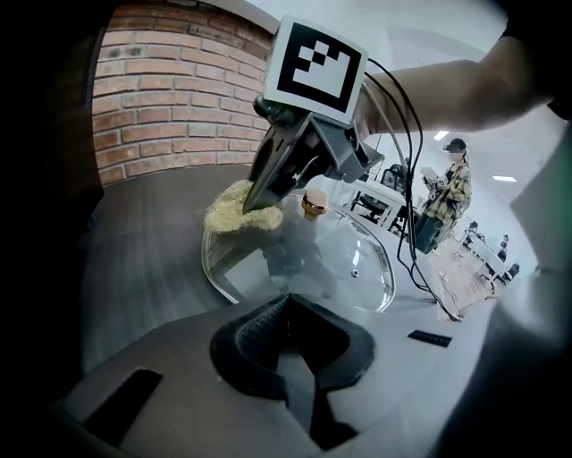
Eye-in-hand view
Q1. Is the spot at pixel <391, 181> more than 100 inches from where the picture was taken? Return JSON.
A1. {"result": false}

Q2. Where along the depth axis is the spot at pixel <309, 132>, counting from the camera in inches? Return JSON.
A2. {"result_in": 3.7}

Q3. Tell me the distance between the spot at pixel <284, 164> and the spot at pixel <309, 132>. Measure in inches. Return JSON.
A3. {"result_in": 1.3}

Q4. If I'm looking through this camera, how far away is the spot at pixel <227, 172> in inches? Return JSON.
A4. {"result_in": 18.1}

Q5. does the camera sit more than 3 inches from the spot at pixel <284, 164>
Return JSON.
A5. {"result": true}

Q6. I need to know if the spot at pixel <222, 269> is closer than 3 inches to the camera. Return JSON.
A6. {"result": false}

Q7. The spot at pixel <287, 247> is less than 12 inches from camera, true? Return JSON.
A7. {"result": true}

